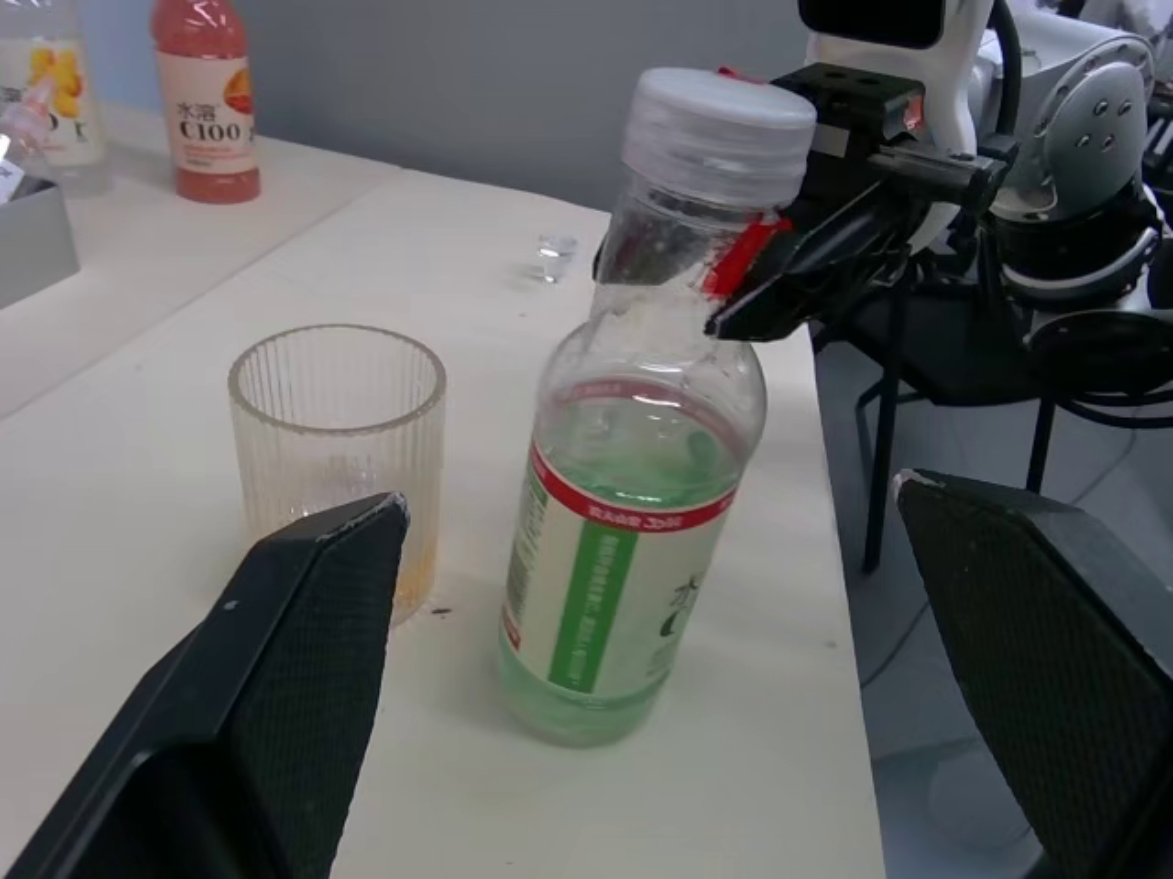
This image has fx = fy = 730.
Query: What is the 3D position of the juice bottle relative to the camera, given as x, y, z in cm with axes x right, y down, z forward?
Result: [-27.4, -28.4, 51.4]
